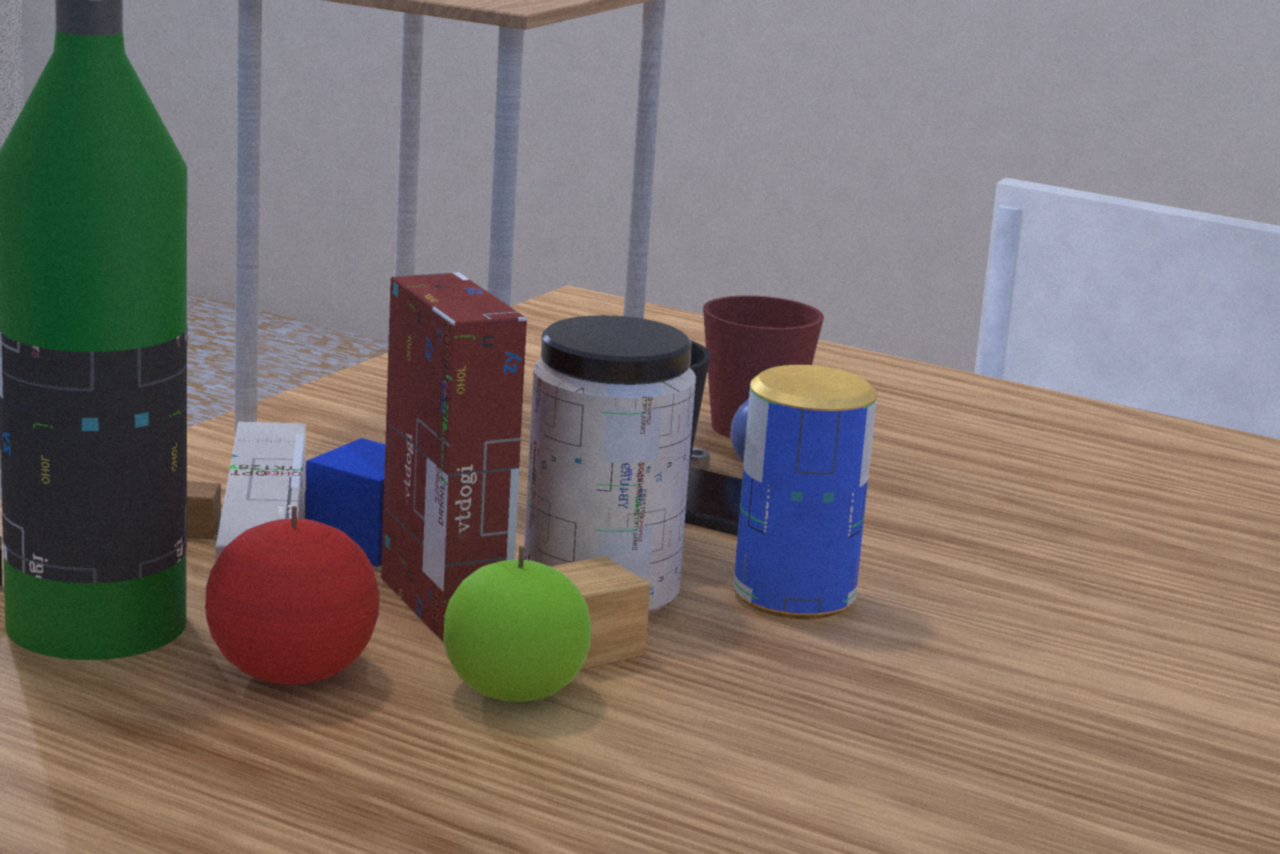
Checking the cup seen at (753, 346) against the jar seen at (611, 447), the farther from the camera turns out to be the cup.
Measured in 3D, the distance from the spot at (526, 376) to the can seen at (804, 490) is 0.43m.
The 3D distance between the cup seen at (753, 346) and the spot at (817, 327) comes to 0.05m.
Looking through the camera, the can seen at (804, 490) is about 1.17m away.
When the bottle seen at (93, 355) and the spot at (374, 560) are compared by distance to the camera, the closer is the bottle seen at (93, 355).
Between the spot at (837, 210) and the spot at (322, 592), the one lying at greater depth is the spot at (837, 210).
The segment joining the bottle seen at (93, 355) and the jar seen at (611, 447) has a length of 0.26m.
The estimated depth of the spot at (1063, 272) from the camera is 2.67m.
